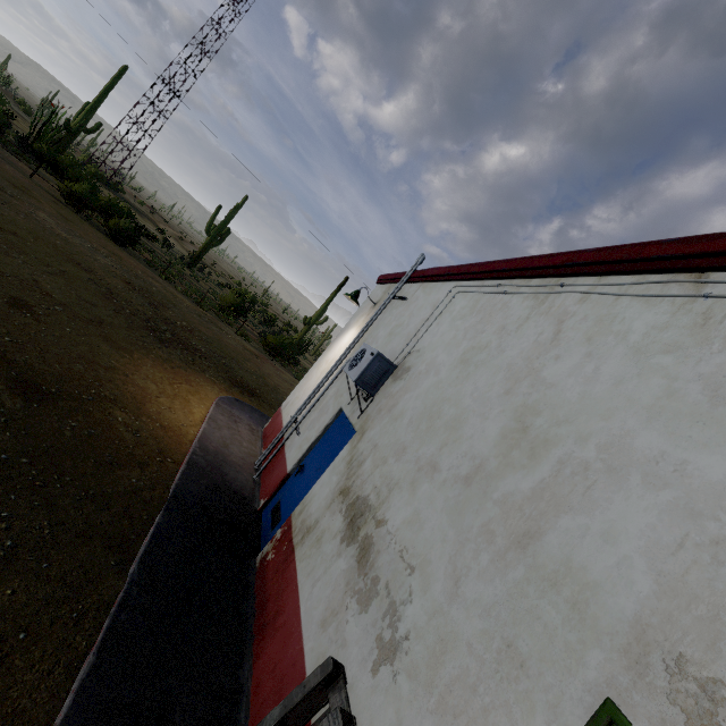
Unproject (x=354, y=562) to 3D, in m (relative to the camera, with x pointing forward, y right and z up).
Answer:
(3.25, -0.08, -1.78)

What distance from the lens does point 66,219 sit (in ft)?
52.6

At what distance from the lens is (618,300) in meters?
2.75

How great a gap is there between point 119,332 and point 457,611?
904 centimetres

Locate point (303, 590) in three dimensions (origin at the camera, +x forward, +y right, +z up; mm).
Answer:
(3590, -589, -2249)

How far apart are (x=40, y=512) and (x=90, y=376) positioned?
3181 mm

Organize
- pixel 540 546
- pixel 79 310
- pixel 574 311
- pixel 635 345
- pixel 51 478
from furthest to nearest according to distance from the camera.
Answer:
pixel 79 310
pixel 51 478
pixel 574 311
pixel 635 345
pixel 540 546

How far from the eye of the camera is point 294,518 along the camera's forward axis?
15.5 feet

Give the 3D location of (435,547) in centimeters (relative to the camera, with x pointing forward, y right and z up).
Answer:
(265, 53, -134)

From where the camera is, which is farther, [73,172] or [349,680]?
[73,172]

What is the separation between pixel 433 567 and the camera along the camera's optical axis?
8.35 ft

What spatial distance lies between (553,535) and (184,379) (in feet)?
28.3

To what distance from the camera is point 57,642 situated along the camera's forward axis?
2.66 metres

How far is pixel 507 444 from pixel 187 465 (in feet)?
16.3

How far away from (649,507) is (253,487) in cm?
602

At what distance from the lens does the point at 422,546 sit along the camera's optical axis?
2748 millimetres

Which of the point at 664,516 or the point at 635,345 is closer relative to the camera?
the point at 664,516

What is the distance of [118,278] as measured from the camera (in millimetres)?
12430

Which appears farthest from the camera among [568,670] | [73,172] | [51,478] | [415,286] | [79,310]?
[73,172]

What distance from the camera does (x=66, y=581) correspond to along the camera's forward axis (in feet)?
9.97

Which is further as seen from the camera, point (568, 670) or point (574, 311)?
point (574, 311)

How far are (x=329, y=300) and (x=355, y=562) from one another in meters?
39.2

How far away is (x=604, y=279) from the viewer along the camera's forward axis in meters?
3.01
